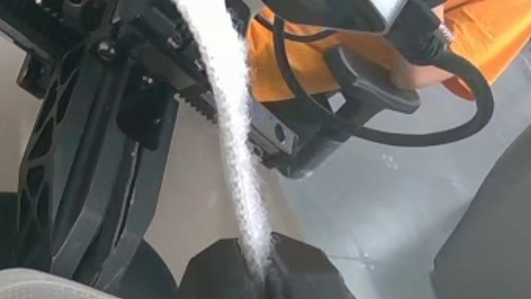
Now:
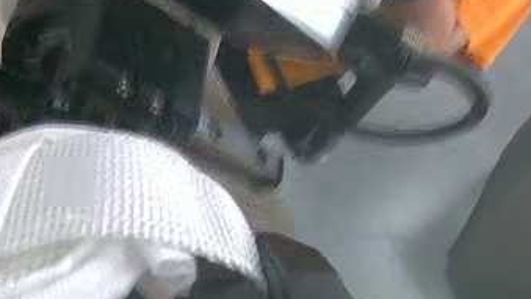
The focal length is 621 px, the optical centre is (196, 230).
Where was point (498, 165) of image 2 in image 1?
[493, 172]
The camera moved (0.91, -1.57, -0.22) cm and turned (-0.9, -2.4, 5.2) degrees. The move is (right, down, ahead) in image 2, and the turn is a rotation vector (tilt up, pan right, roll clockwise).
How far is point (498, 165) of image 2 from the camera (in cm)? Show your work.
Same point in image 1: (493, 172)
Lens distortion: small
Corrected for the turn = (493, 172) rotated by (0.9, 2.4, -5.2) degrees = (519, 132)
Disparity in y = 132 − 165 = -33 px
Pixels from centre = 132 − 230 = -98 px
Depth = (focal length × move down − pixels from centre × move ahead) / disparity = (621 × (-1.57) − (-98) × (-0.22)) / (-33) = (-974.97 − 21.56) / (-33) = -996.53 / (-33) = 30.2 cm
